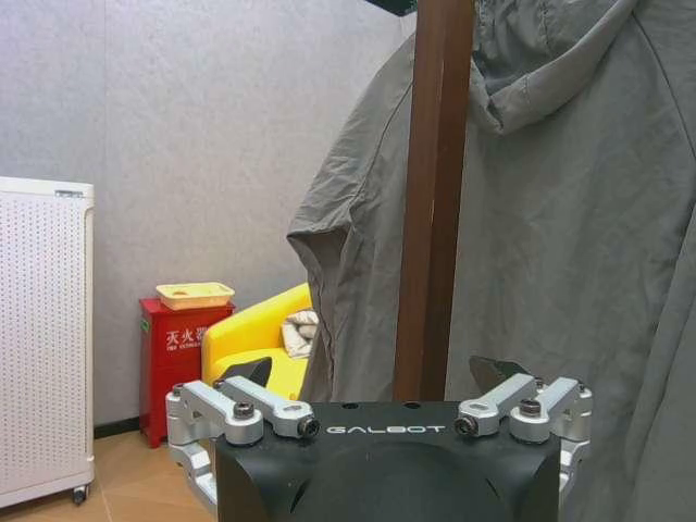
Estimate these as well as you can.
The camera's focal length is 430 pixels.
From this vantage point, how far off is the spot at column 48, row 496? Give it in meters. Depth: 1.389 m.
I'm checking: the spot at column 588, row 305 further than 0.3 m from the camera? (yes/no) Yes
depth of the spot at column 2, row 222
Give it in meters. The depth is 1.143 m.
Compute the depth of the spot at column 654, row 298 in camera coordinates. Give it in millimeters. Approximately 341 mm.
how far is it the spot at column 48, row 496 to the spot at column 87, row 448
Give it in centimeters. The distance is about 21.4 cm.
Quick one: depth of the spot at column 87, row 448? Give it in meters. Close to 1.371 m.
